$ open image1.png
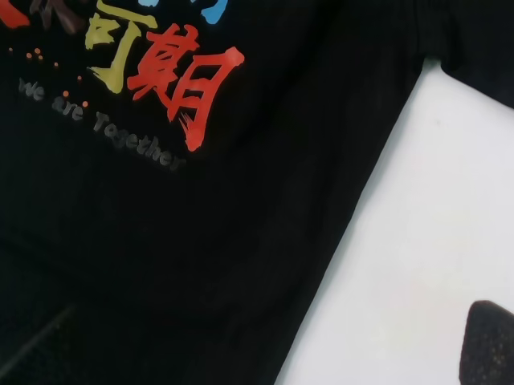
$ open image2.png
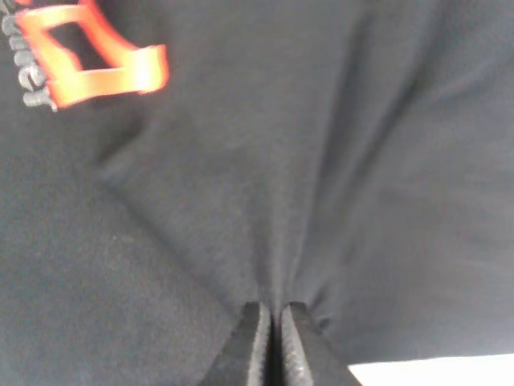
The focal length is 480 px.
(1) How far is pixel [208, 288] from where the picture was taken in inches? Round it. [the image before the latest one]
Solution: The depth is 12 in.
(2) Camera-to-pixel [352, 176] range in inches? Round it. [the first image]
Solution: 12 in.
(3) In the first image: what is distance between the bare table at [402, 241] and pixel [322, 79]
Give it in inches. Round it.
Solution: They're about 4 in apart.
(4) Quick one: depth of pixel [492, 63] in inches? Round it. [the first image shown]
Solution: Roughly 11 in from the viewpoint.
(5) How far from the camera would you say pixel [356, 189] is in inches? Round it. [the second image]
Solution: Its depth is about 9 in.
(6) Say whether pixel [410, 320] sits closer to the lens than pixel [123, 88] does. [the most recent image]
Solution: no
